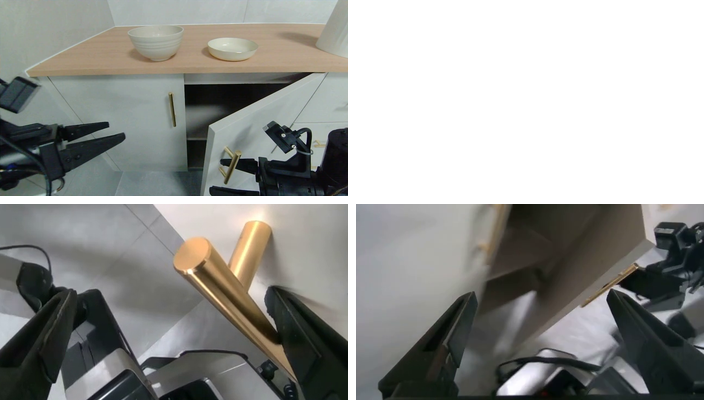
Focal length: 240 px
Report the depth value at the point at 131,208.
579 mm.
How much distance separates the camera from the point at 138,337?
925 mm.
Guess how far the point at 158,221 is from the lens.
633 mm.
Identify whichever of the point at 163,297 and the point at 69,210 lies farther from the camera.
The point at 163,297.
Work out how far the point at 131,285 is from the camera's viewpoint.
742 mm.
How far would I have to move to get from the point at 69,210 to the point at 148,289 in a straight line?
336 mm.
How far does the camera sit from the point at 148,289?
777 mm.
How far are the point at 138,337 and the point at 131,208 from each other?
503 mm.
